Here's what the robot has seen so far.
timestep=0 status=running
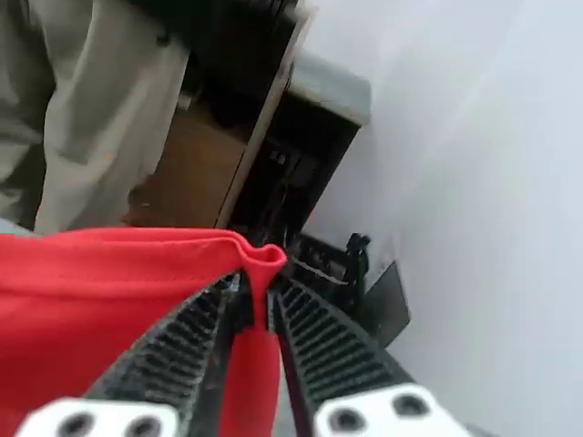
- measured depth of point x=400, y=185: 1288 mm.
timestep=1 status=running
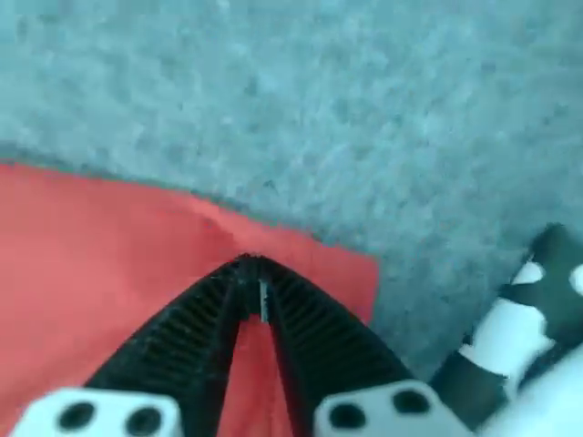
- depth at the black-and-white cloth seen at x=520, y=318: 116 mm.
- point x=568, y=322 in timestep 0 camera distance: 589 mm.
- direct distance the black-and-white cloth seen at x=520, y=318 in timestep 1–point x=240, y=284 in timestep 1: 79 mm.
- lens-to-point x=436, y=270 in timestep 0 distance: 969 mm.
